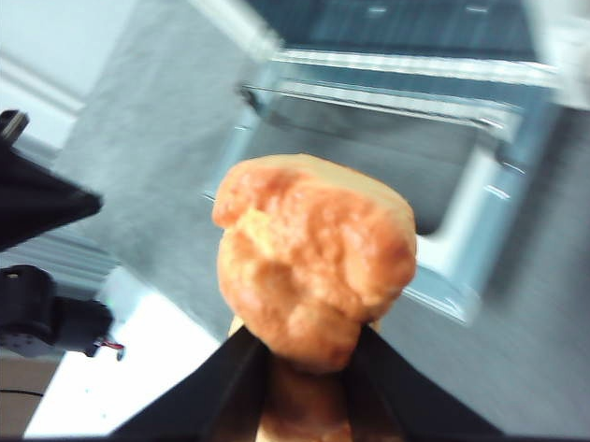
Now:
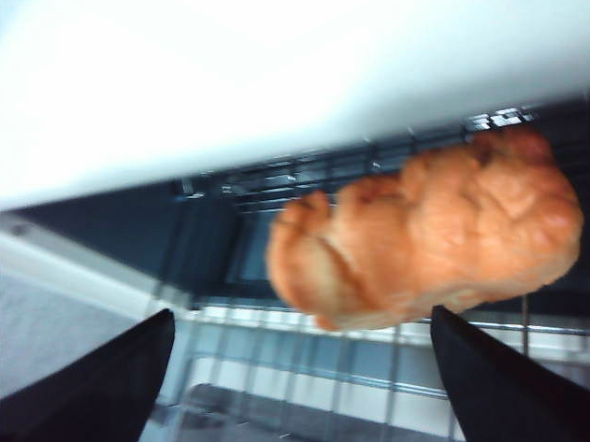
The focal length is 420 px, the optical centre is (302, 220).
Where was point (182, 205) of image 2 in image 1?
out of view
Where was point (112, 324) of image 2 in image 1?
[219, 72]
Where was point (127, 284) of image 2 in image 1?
[248, 20]
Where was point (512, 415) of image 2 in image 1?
on the gripper
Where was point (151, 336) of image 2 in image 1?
on the gripper
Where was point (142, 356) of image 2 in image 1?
on the gripper
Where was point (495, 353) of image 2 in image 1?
on the gripper
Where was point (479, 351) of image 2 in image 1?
on the gripper
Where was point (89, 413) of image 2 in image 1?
on the gripper
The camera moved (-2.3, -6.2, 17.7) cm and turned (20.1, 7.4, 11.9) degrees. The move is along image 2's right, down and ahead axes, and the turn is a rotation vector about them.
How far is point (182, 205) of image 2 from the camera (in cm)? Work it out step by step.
Same point in image 1: out of view, so can't triangulate
Depth by eye: about 29.0 cm
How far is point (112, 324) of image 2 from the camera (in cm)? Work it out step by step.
Same point in image 1: (219, 72)
Lens distortion: small
Corrected for the turn = (219, 72) rotated by (-20.1, -7.4, -11.9) degrees = (153, 247)
Parallax in y = 247 - 324 = -77 px
Pixels from centre = 247 - 220 = 27 px
Depth = (focal length * move down - pixels from centre * move ahead) / parallax = (420 * (-6.2) - 27 * 17.7) / (-77) = (-2604 - 477.9) / (-77) = -3081.9 / (-77) = 40.0 cm
